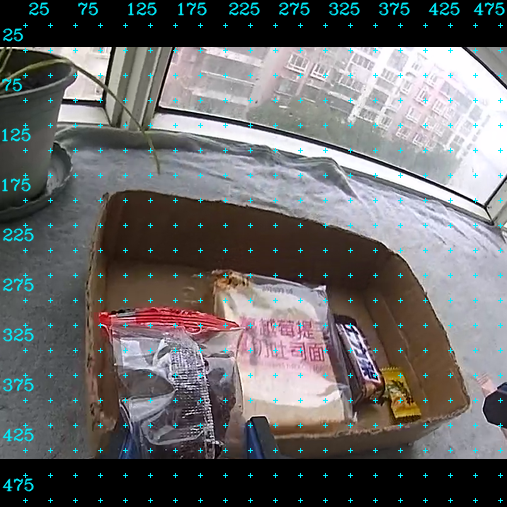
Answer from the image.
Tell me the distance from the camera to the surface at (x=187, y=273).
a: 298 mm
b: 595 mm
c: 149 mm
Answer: a
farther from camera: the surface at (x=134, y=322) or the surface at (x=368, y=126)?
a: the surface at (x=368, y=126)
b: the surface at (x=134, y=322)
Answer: a
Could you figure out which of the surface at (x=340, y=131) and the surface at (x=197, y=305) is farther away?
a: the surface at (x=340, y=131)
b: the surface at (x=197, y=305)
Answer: a
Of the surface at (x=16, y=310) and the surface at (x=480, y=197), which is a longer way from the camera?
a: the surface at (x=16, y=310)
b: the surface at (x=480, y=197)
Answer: b
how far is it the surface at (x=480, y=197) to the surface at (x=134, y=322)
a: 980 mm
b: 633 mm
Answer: a
